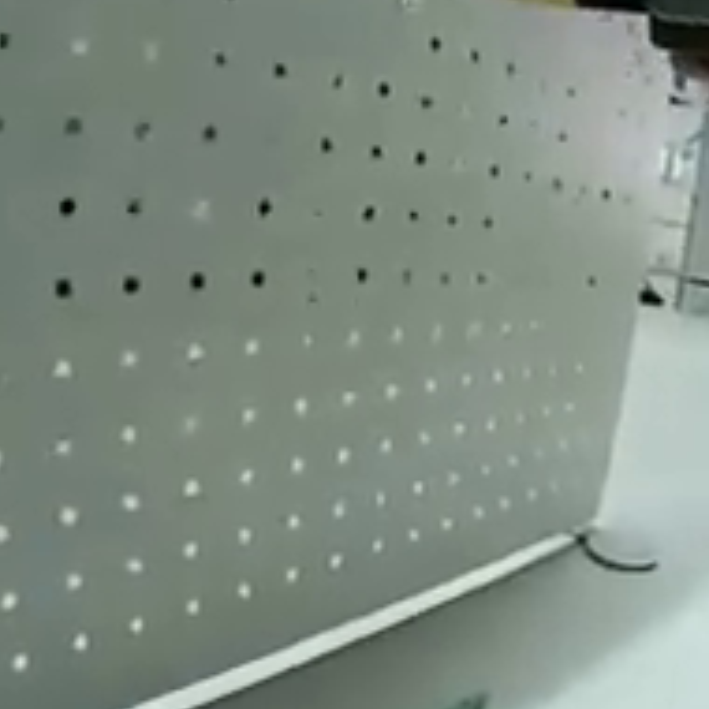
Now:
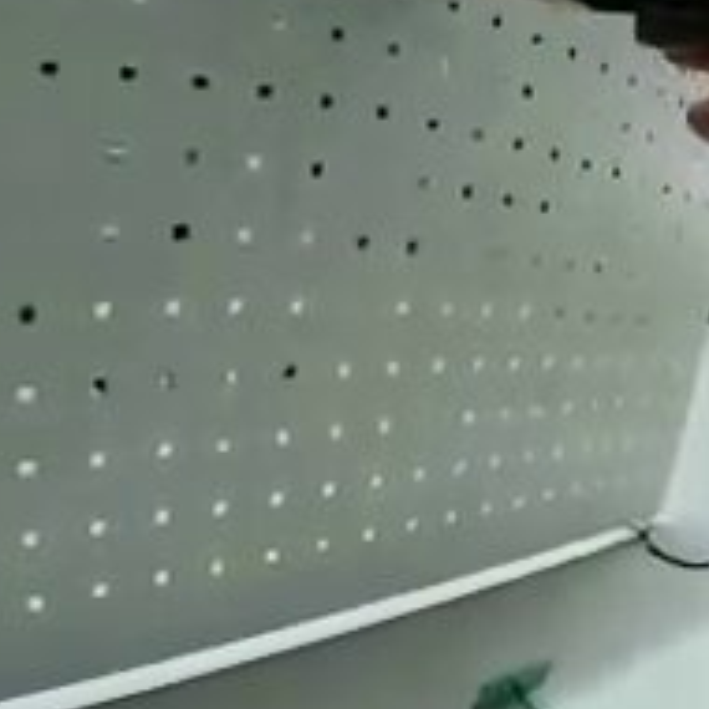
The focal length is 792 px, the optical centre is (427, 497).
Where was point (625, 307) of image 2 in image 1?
[547, 315]
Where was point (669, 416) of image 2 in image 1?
[601, 419]
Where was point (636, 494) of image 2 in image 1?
[571, 500]
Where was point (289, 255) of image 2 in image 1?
[184, 300]
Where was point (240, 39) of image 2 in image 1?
[116, 76]
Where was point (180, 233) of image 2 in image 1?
[68, 288]
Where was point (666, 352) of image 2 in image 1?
[598, 350]
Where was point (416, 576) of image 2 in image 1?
[347, 610]
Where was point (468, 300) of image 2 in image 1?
[379, 325]
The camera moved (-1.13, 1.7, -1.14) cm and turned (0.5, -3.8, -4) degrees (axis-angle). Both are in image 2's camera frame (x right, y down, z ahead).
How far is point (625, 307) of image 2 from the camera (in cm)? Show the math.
In image 1: (547, 315)
Lens distortion: too large to triangulate
Depth ≈ 43.0 cm
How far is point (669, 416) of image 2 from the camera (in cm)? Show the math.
In image 1: (601, 419)
Lens distortion: too large to triangulate
Depth ≈ 51.1 cm
